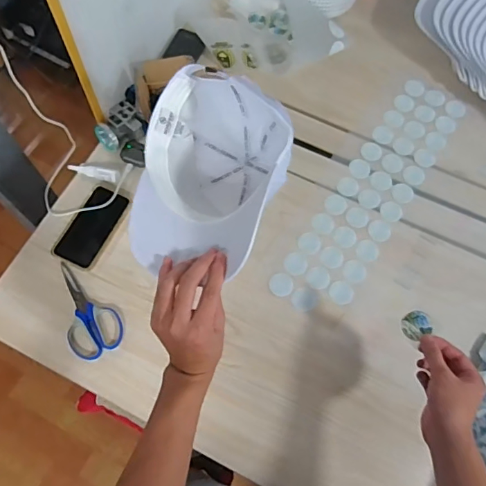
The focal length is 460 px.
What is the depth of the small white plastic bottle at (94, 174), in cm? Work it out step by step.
Endpoints: (67, 165), (119, 177)
Physical size ≈ 10.2 cm
Size in pixels = sqrt((119 - 67)^2 + (177 - 165)^2) = 53 px
Depth = focal length * physical size / size in pixels = 460 * 10.2 / 53 = 88.5 cm
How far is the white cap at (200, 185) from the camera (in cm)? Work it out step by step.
Endpoints: (198, 63), (155, 274)
Physical size ≈ 26.8 cm
Size in pixels = sqrt((198 - 155)^2 + (274 - 63)^2) = 215 px
Depth = focal length * physical size / size in pixels = 460 * 26.8 / 215 = 57.3 cm
